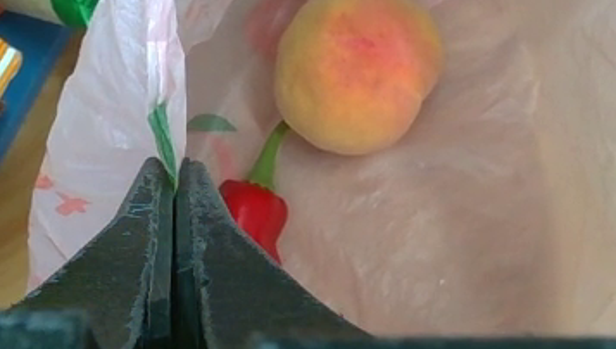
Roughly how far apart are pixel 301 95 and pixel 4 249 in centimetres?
18.6

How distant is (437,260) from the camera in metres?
0.376

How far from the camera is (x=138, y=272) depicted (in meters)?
0.089

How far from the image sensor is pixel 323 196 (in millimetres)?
385

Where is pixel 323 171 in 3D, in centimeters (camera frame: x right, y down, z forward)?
(0.6, -0.2, 38.7)

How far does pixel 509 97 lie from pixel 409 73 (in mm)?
65

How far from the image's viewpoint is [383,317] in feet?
1.221

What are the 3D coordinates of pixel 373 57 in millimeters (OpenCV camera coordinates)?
(27, -51, 327)

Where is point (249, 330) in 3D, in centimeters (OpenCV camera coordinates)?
(-0.6, 1.5, 7.4)

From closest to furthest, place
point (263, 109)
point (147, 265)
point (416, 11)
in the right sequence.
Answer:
point (147, 265) < point (416, 11) < point (263, 109)

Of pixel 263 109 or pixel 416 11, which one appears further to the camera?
pixel 263 109

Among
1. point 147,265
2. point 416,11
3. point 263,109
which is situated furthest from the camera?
point 263,109

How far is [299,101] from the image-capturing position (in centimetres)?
34.4

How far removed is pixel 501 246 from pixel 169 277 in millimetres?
303

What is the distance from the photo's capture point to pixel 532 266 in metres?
0.370

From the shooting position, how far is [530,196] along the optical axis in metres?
0.377

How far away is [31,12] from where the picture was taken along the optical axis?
1.116 feet

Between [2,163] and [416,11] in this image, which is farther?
[2,163]

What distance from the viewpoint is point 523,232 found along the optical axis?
1.229ft

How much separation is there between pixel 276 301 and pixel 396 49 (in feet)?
0.850

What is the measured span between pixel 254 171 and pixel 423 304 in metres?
0.102

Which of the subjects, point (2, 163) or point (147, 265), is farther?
point (2, 163)

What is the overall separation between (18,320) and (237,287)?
54 millimetres
